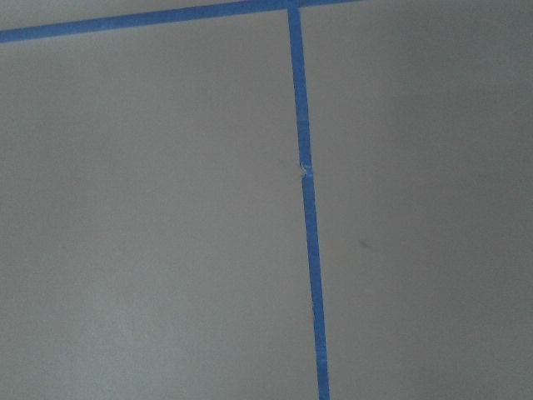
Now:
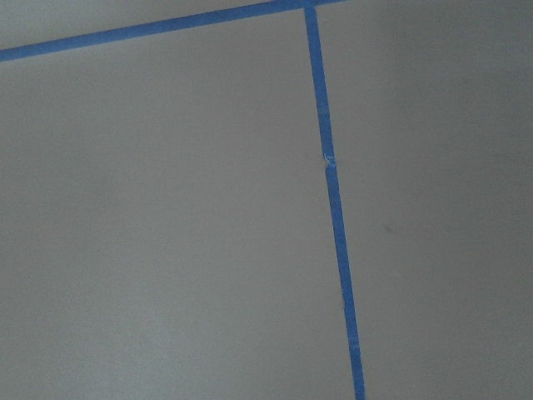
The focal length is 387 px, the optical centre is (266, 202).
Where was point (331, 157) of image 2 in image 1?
[309, 167]
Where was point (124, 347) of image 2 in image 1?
[88, 349]
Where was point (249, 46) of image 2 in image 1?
[228, 45]
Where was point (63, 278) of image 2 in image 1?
[27, 276]
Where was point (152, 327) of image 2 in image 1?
[117, 329]
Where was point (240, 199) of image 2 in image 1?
[212, 205]
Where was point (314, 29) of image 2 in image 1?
[297, 32]
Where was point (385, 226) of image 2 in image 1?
[359, 240]
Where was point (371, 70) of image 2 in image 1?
[354, 78]
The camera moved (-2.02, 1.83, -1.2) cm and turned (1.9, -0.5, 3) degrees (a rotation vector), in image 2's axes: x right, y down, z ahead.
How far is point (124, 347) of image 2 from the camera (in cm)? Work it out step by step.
In image 1: (88, 349)
Lens distortion: small
With the camera's turn undone = (88, 349) rotated by (-1.9, 0.5, -3) degrees = (98, 372)
Parallax in x = 98 - 124 = -26 px
Pixels from centre = 98 - 266 = -168 px
Depth = (focal length * move right - pixels from centre * move ahead) / parallax = (387 * (-2.02) - (-168) * (-1.2)) / (-26) = (-781.74 - 201.6) / (-26) = -983.34 / (-26) = 37.8 cm
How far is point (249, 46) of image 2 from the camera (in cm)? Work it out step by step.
In image 1: (228, 45)
Lens distortion: small
With the camera's turn undone = (228, 45) rotated by (-1.9, 0.5, -3) degrees = (224, 62)
Parallax in x = 224 - 249 = -25 px
Pixels from centre = 224 - 266 = -42 px
Depth = (focal length * move right - pixels from centre * move ahead) / parallax = (387 * (-2.02) - (-42) * (-1.2)) / (-25) = (-781.74 - 50.4) / (-25) = -832.14 / (-25) = 33.3 cm
